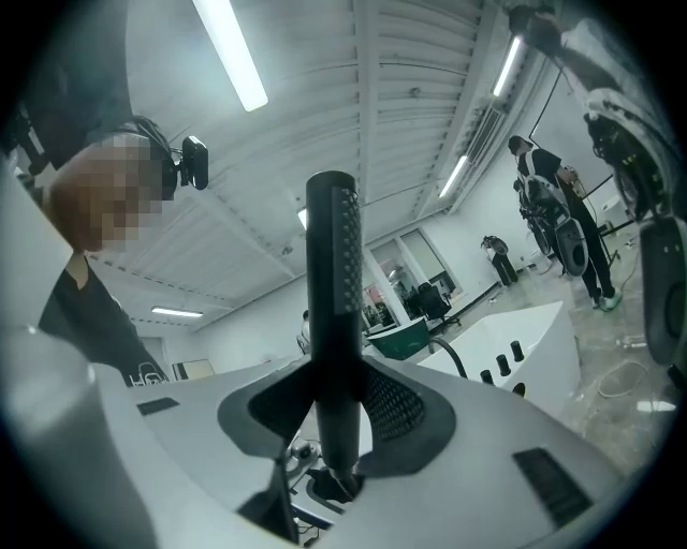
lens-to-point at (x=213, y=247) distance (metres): 2.07
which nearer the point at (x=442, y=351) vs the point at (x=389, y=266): point at (x=442, y=351)
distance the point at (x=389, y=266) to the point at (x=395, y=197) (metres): 1.76
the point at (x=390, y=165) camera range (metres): 2.30
